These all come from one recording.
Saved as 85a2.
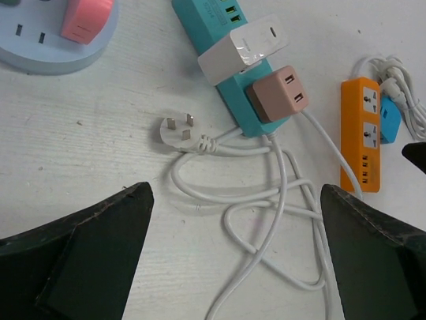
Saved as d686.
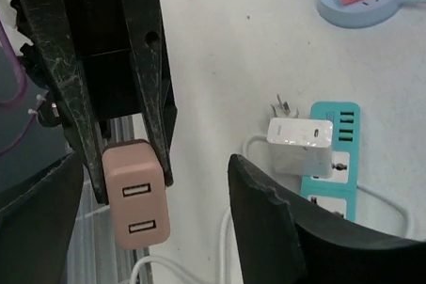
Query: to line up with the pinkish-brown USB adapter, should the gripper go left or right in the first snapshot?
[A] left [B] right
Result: B
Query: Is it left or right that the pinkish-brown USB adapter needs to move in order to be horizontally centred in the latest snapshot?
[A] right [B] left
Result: A
